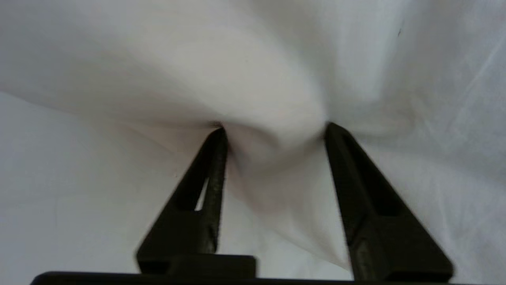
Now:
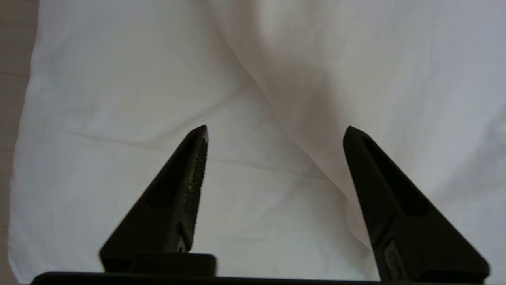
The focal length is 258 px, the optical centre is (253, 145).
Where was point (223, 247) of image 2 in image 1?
out of view
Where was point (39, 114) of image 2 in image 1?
out of view
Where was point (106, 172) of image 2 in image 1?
out of view
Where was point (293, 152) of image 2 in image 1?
[131, 143]
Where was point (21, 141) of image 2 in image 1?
out of view
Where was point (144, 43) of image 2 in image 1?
out of view
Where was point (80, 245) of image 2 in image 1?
out of view
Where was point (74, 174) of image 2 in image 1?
out of view
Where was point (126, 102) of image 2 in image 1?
out of view
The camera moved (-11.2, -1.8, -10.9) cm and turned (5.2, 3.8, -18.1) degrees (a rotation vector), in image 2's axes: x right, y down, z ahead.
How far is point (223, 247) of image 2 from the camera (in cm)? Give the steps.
Match in image 1: out of view, so can't triangulate
Depth: about 23.3 cm
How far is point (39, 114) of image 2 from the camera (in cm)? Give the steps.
Match in image 1: out of view, so can't triangulate
Depth: about 20.5 cm
